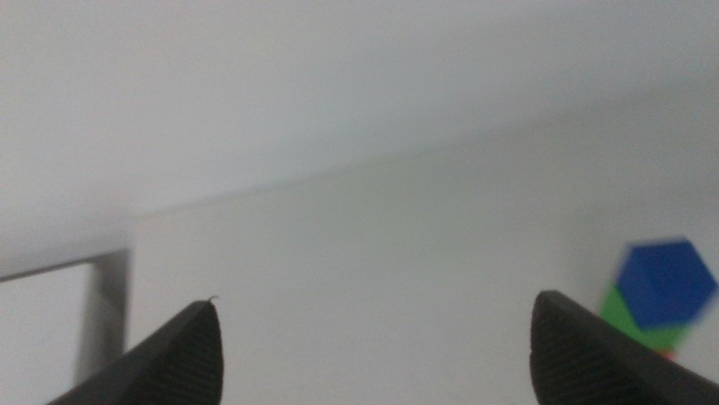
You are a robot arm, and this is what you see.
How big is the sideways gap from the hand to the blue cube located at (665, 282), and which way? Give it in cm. 24.1 centimetres to the right
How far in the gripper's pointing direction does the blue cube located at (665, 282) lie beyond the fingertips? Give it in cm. 25.8 centimetres
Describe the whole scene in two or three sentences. A blurry, tilted view shows a plain pale surface with a lighter area across the top. Two dark gripper fingers reach in from the bottom, and blue, green and reddish items are clustered at the right edge. A white object with a dark side is partly visible at the lower left.
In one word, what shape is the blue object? Cube
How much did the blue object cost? The photo can't show what it cost, so I can't tell.
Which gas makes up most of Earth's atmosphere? Nitrogen makes up most of Earth's atmosphere.
